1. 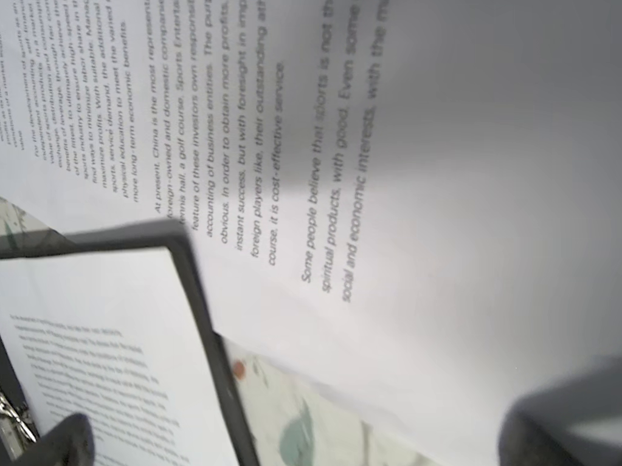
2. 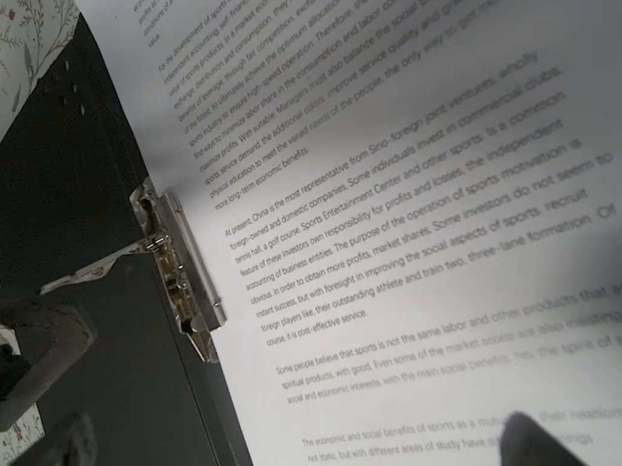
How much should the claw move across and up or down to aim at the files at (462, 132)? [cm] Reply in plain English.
5.5 centimetres to the right and 4.7 centimetres up.
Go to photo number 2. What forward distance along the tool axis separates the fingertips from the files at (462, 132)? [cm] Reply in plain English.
About 6.7 centimetres along the axis.
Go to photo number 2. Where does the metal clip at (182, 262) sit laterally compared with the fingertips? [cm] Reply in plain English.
Maybe 6.0 centimetres to the left.
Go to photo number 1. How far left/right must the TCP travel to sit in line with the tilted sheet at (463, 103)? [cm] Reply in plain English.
Approximately 3.4 centimetres to the right.
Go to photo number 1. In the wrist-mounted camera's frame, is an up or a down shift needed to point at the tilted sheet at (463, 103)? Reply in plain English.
Needs to go up.
